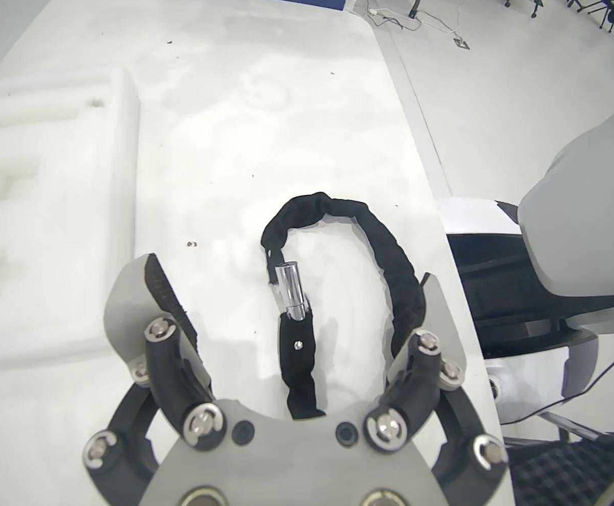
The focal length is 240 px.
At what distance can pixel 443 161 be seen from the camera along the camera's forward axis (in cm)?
132.5

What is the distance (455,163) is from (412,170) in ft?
4.151

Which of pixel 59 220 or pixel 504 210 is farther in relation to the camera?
pixel 504 210

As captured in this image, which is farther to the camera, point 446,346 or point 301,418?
point 301,418

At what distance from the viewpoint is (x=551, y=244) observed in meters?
0.278

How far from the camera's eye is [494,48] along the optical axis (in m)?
2.046

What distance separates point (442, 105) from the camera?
59.75 inches

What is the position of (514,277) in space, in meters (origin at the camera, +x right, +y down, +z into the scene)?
(0.502, 0.060, 0.583)

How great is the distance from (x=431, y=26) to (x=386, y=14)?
40.2 centimetres

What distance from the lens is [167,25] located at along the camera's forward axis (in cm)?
36.6

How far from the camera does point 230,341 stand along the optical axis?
7.94 inches

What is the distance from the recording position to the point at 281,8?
1.458ft

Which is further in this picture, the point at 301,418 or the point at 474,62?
the point at 474,62

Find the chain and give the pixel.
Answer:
(387, 244)

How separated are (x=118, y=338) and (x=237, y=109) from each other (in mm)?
326

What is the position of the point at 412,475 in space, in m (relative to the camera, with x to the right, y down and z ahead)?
(0.023, 0.049, 0.050)

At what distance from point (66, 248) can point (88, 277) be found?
3.5 cm

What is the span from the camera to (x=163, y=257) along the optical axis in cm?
22.0
